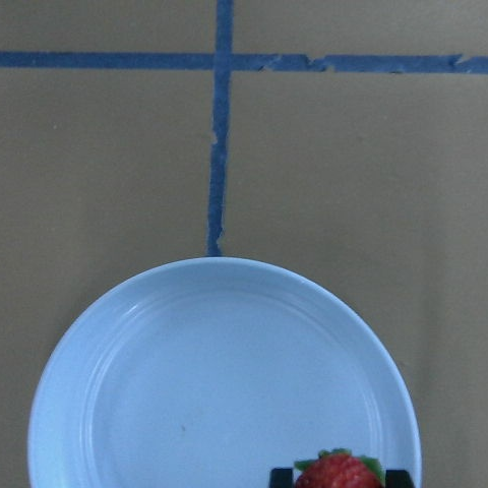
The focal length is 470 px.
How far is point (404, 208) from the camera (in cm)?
26.1
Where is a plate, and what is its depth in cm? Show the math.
Pixel: (177, 387)
Endpoints: (43, 372), (399, 372)
Size in pixels = 399 − 43 = 356 px
Actual size ≈ 18.3 cm
Depth = focal length × actual size / size in pixels = 470 × 18.3 / 356 = 24.2 cm
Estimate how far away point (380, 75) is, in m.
0.263
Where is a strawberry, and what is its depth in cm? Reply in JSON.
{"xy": [338, 474], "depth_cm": 14.7}
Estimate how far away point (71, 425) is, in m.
0.257
